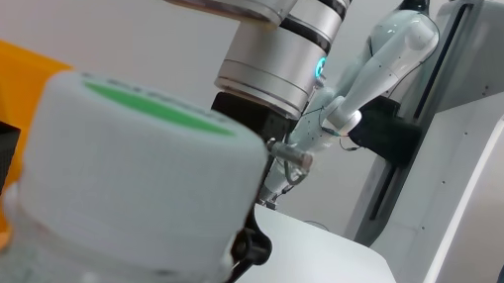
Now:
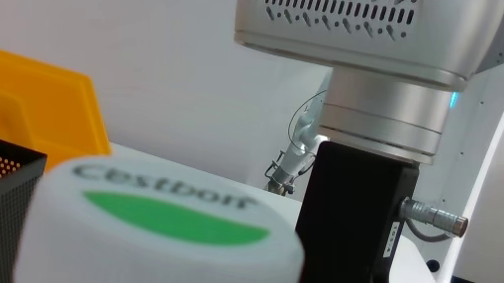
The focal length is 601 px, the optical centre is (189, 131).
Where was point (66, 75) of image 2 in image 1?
[50, 64]
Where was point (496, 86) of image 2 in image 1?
[480, 118]
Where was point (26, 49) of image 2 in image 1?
[16, 44]
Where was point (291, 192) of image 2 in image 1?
[274, 209]
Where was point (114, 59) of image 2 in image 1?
[102, 59]
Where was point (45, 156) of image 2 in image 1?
[18, 131]
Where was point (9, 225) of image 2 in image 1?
out of view
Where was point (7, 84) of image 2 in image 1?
out of view
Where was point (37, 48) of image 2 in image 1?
[27, 44]
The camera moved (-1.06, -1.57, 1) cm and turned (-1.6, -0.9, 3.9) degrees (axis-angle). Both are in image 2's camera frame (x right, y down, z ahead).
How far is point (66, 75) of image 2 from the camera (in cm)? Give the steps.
Same point in image 1: (50, 64)
Lens distortion: small
With the camera's turn undone = (50, 64) rotated by (1.6, 0.9, -3.9) degrees = (55, 57)
Shift in y = 57 − 75 = -18 px
Pixels from centre = 57 − 131 = -74 px
Depth = (focal length × move down − pixels from centre × move ahead) / shift = (601 × (-1.57) − (-74) × 1) / (-18) = (-943.57 − (-74)) / (-18) = -869.57 / (-18) = 48.3 cm
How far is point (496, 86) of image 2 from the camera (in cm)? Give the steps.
Same point in image 1: (480, 118)
Lens distortion: small
With the camera's turn undone = (480, 118) rotated by (1.6, 0.9, -3.9) degrees = (490, 81)
Shift in x = 490 − 496 = -6 px, too small to triangulate
Depth ≈ 188.7 cm
